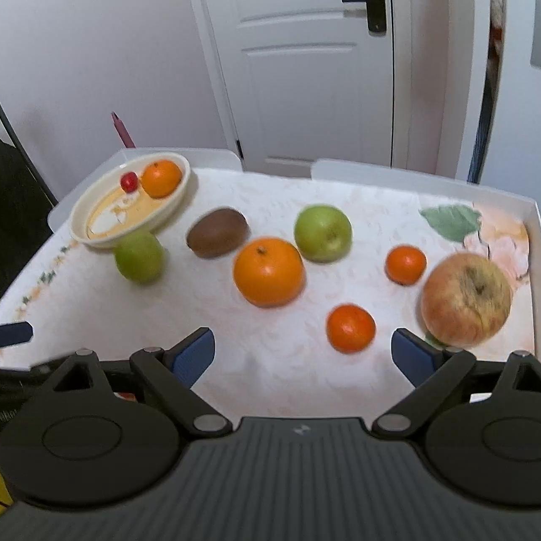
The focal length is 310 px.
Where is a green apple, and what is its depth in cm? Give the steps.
Pixel: (323, 231)
Edge pixels: (294, 233), (351, 233)
Apparent size = 351 - 294 = 57 px
Physical size ≈ 5.2 cm
Depth = focal length * physical size / apparent size = 310 * 5.2 / 57 = 28.3 cm
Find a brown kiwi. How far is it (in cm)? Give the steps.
Pixel: (223, 230)
Edge pixels: (189, 247), (245, 219)
Apparent size = sqrt((245 - 189)^2 + (247 - 219)^2) = 63 px
Physical size ≈ 6.5 cm
Depth = focal length * physical size / apparent size = 310 * 6.5 / 63 = 32.0 cm
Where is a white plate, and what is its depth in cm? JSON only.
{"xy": [87, 201], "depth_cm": 40.5}
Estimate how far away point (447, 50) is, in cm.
80.0
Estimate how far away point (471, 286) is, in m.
0.19
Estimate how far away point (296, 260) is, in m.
0.26
